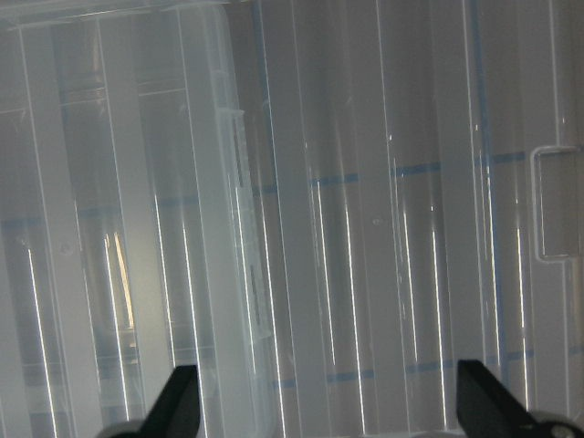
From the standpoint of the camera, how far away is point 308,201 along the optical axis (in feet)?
1.067

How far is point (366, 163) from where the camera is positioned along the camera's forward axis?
321 mm

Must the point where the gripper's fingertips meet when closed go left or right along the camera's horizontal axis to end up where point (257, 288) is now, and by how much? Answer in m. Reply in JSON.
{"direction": "left", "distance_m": 0.042}

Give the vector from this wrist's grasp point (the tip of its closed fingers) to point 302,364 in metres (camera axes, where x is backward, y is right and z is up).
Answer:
(-0.176, -0.007, -0.058)

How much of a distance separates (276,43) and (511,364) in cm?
30.7

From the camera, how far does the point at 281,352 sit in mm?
335

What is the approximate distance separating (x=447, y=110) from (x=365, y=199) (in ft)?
0.293

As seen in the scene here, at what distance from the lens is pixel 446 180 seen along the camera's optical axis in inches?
12.57

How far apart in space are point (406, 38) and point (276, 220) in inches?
6.57

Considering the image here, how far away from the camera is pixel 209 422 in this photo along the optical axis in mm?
339

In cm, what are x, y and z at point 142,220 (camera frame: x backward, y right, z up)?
(-33.4, -12.2, -0.3)

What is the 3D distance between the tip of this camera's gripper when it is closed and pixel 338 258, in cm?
17.2

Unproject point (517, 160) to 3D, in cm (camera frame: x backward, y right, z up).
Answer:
(-31.5, 16.5, 4.2)

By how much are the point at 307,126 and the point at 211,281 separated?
143 mm

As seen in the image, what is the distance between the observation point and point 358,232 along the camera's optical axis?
326mm

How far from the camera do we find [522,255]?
1.054 feet

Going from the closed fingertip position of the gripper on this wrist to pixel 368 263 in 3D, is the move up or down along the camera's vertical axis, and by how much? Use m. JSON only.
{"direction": "up", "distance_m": 0.023}

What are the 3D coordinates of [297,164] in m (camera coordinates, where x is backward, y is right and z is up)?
(-0.323, 0.000, 0.039)

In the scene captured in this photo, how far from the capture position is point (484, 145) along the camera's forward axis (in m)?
0.315

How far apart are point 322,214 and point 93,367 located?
223 millimetres

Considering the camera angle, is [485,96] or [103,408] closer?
[485,96]

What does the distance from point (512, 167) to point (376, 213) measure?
0.350 feet

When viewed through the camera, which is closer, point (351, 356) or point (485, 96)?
point (485, 96)

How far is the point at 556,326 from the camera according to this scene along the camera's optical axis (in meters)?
0.324
